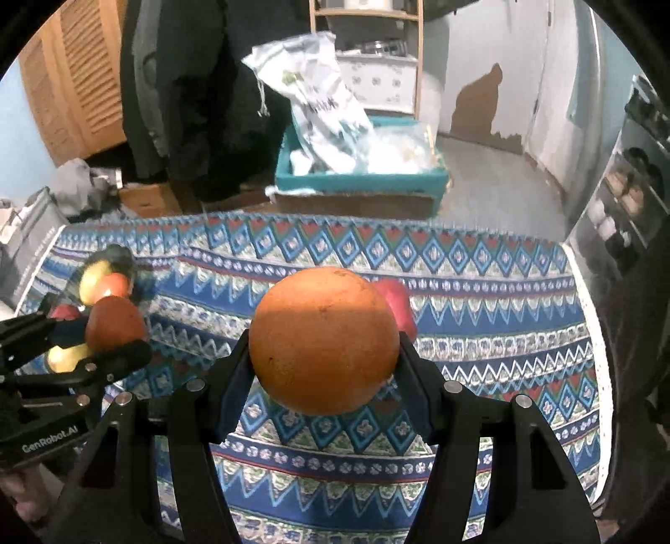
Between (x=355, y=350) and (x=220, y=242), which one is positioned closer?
(x=355, y=350)

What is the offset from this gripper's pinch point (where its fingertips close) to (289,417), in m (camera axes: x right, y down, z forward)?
(-0.033, 0.103, 0.086)

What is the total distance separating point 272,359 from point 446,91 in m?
1.63

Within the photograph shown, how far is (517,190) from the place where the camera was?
3.301ft

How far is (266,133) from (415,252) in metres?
0.46

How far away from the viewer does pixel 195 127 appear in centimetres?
47.9

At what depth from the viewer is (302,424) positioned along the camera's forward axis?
0.690ft

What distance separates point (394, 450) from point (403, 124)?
0.71 metres

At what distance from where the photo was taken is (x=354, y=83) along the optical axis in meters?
0.55

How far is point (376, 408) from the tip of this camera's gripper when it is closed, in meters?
0.14

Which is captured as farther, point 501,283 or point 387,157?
point 387,157

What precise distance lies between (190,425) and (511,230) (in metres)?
1.14

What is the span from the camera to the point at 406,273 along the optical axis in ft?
0.98

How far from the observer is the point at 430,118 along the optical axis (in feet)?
2.85

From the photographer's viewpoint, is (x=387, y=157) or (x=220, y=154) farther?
(x=220, y=154)

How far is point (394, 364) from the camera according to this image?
0.300ft

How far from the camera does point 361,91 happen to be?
568 mm

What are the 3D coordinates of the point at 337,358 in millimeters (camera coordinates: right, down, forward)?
(4, 29, 80)

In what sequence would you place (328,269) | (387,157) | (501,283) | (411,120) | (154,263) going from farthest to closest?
(411,120)
(387,157)
(154,263)
(501,283)
(328,269)

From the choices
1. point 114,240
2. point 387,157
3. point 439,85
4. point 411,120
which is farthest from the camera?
point 439,85

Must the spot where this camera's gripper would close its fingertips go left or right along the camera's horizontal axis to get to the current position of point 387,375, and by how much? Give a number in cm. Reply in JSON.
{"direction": "right", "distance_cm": 2.3}

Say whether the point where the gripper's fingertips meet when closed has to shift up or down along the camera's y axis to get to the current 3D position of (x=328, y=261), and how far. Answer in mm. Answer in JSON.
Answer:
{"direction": "up", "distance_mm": 47}

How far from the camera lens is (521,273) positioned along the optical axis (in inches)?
10.93

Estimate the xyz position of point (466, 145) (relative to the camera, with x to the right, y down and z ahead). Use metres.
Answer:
(0.865, -0.758, 1.265)

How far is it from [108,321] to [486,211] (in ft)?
3.86

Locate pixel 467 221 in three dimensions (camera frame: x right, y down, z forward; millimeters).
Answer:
(559, -192, 883)

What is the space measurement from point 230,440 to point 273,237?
24.7 centimetres
